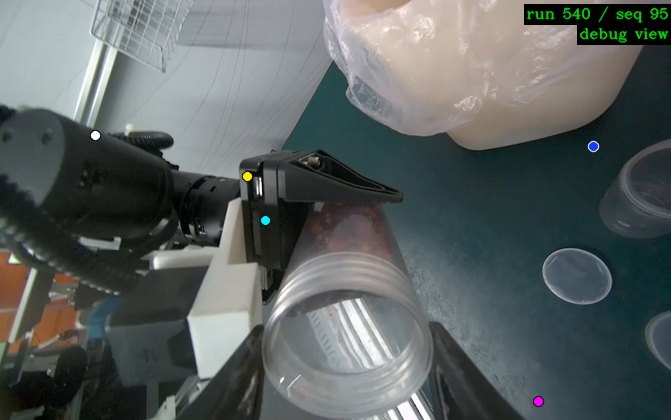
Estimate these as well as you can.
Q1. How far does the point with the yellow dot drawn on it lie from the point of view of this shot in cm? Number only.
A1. 14.2

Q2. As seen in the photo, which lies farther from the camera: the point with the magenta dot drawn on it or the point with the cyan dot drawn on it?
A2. point with the magenta dot drawn on it

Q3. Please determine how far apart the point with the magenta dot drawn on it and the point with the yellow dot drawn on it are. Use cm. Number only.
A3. 37.0

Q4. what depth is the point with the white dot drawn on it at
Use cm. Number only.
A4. 12.1

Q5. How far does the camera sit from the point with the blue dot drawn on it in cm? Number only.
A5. 27.7

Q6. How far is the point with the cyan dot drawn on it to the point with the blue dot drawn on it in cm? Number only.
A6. 37.4

